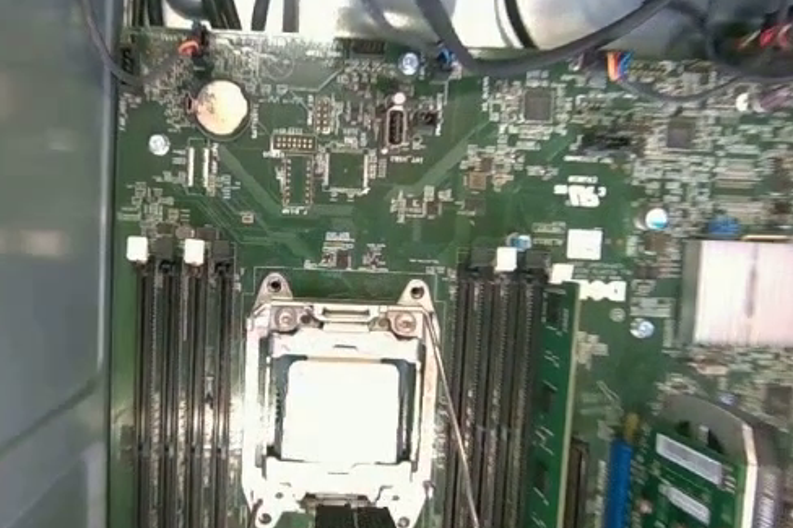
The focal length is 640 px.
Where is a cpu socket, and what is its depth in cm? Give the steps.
Pixel: (342, 372)
Edges: (245, 400), (434, 411)
Size in the image = √((434 - 245)² + (411 - 400)²) = 189 px
Physical size ≈ 7.7 cm
Distance = focal length × physical size / size in the image = 640 × 7.7 / 189 = 26.1 cm
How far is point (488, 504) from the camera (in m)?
0.27
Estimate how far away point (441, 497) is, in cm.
26.5
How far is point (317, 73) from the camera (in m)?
0.25
